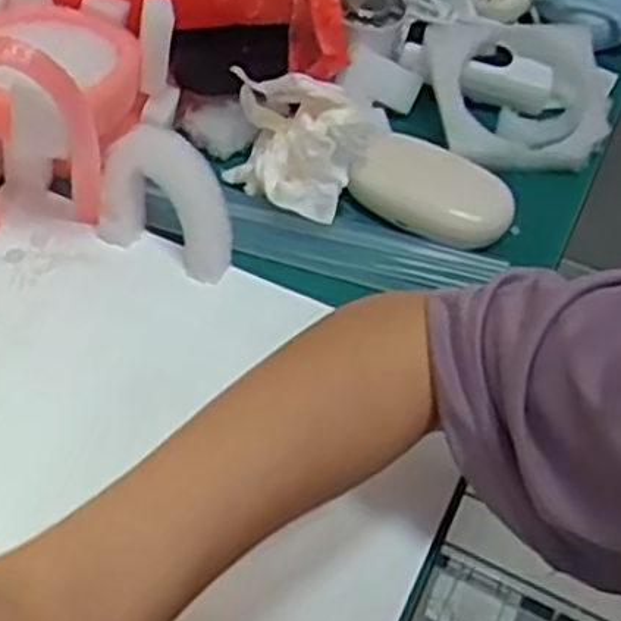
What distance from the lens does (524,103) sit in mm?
622

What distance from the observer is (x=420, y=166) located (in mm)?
546

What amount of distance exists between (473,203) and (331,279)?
92mm

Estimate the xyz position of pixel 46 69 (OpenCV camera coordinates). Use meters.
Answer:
(-0.122, -0.111, 0.427)

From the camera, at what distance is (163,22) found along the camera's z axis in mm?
511

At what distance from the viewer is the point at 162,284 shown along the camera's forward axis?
0.506 m

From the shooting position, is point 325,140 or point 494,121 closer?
point 325,140

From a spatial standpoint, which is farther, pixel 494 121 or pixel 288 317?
pixel 494 121

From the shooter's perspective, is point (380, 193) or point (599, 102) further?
point (599, 102)

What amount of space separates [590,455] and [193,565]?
13.8 centimetres

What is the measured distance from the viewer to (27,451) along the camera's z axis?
436 mm

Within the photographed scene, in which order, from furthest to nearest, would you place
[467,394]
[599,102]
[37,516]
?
[599,102] → [37,516] → [467,394]

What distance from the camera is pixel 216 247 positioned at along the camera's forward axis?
504 mm

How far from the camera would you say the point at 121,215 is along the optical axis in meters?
0.508

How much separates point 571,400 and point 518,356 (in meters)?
0.023

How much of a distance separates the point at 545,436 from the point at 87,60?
329mm

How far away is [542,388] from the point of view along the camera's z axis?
328 mm

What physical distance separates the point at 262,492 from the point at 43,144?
9.97 inches

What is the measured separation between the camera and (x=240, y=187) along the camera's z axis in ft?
1.829

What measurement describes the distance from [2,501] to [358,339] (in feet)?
0.597

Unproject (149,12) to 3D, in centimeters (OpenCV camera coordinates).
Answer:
(-8.8, -16.3, 50.6)

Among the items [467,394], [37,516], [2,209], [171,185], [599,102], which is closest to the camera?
[467,394]

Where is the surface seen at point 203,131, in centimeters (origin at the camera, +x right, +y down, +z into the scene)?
(-6.5, -10.9, 57.2)
